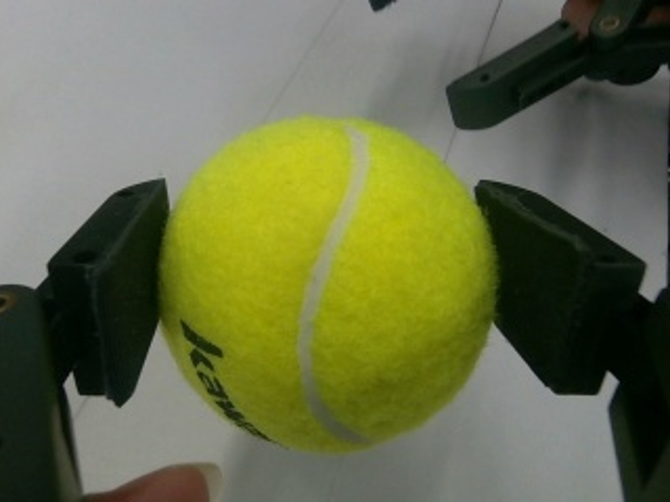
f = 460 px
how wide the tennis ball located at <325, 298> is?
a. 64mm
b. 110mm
a. 64mm
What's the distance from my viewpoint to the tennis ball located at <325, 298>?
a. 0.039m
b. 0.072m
b. 0.072m
